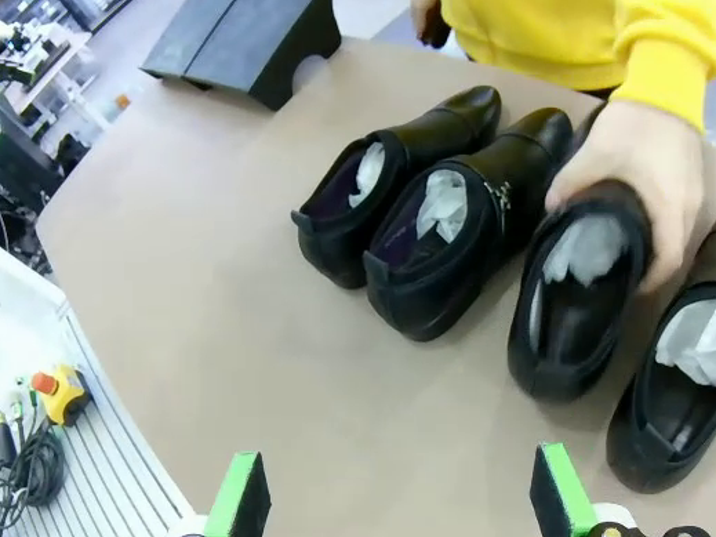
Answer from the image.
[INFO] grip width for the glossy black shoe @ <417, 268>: 103 mm
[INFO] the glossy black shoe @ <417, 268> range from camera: 366 mm
